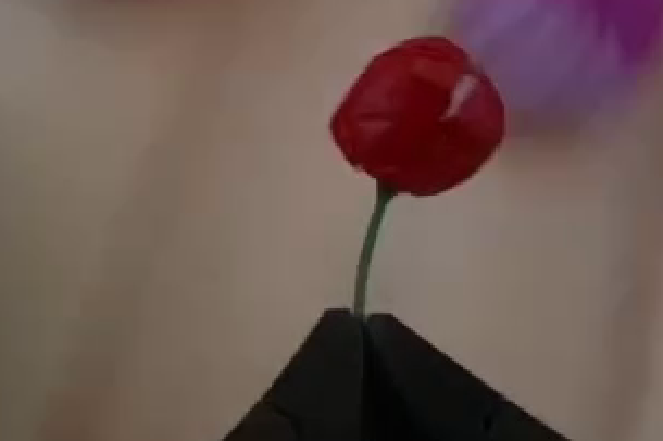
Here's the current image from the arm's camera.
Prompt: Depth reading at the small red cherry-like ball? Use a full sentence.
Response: Judging by eye, the small red cherry-like ball is 10.5 cm from the camera.

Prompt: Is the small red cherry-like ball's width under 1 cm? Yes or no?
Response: No

